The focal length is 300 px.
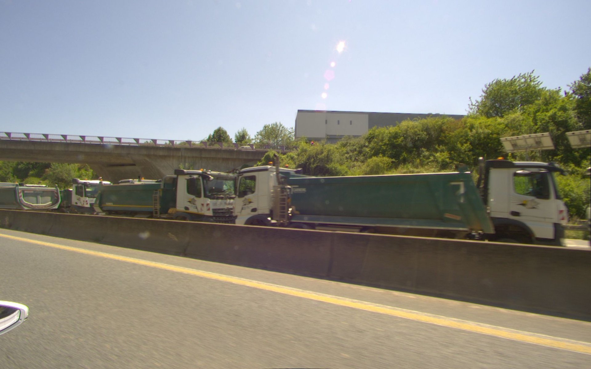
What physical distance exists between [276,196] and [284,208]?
0.49 metres

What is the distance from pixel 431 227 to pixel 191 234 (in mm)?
6322

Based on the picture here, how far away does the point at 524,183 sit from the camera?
30.9 ft

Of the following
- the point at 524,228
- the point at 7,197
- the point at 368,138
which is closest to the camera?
the point at 524,228

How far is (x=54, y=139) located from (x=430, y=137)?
51.2 metres

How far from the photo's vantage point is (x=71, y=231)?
10947 mm

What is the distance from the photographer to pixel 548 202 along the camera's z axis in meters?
9.10

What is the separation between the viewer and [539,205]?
921 cm

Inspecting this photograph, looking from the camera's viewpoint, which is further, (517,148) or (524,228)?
(517,148)

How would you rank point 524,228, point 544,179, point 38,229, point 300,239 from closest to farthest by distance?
1. point 300,239
2. point 544,179
3. point 524,228
4. point 38,229

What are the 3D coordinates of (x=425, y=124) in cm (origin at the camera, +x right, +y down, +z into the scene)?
(1583, -771, 3681)

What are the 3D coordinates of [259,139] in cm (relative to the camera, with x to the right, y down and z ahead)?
(-720, -954, 5949)

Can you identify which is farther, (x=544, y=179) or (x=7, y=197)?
(x=7, y=197)

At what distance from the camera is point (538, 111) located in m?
31.8

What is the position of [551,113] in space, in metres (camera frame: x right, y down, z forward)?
(24.36, -7.05, 28.85)

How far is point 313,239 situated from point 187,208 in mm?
8706

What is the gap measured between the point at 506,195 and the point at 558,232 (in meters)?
1.62

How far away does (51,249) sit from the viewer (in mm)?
8326

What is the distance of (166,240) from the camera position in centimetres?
821

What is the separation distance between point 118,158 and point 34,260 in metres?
45.2

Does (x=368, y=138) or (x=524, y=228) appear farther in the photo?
(x=368, y=138)

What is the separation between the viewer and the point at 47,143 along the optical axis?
138 ft

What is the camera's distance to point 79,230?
10723mm
